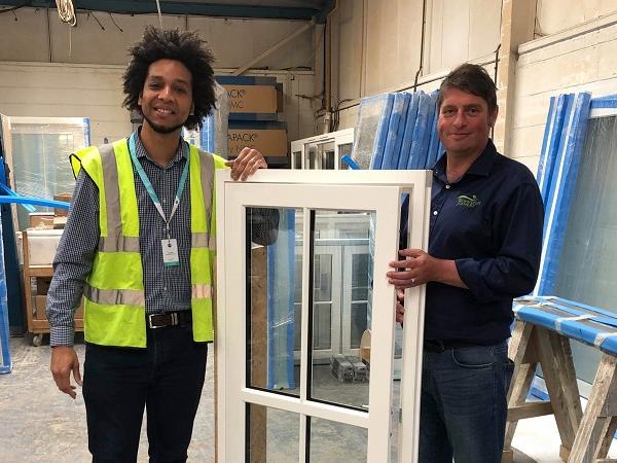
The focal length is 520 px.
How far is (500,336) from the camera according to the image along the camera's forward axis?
1149 millimetres

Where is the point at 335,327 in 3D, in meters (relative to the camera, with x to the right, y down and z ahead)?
(0.07, 0.23, 1.26)

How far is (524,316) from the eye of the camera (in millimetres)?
1859

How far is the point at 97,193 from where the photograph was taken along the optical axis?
3.93 ft

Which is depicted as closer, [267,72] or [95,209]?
[95,209]

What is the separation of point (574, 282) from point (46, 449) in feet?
8.39

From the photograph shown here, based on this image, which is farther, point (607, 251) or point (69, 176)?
point (69, 176)

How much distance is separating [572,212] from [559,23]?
957 millimetres

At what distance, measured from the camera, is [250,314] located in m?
1.28

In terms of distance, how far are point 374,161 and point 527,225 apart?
1694 mm

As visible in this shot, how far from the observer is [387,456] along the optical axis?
3.60ft

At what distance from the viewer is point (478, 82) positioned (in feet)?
3.64

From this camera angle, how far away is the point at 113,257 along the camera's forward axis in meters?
1.21

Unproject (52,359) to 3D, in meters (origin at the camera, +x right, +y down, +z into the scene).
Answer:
(-0.60, 0.30, 1.23)

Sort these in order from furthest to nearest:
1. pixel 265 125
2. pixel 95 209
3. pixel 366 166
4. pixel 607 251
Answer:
pixel 265 125 > pixel 366 166 > pixel 607 251 > pixel 95 209

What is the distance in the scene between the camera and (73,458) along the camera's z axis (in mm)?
2283

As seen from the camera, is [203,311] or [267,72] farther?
[267,72]

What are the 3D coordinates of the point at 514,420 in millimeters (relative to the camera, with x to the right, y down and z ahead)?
(789, 722, 1985)

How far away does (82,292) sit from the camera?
1.24 meters

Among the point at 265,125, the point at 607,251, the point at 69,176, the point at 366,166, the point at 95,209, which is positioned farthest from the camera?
the point at 265,125

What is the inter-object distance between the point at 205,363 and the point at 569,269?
188 cm

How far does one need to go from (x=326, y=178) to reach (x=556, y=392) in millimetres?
1394

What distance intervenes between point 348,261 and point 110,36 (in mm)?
5958
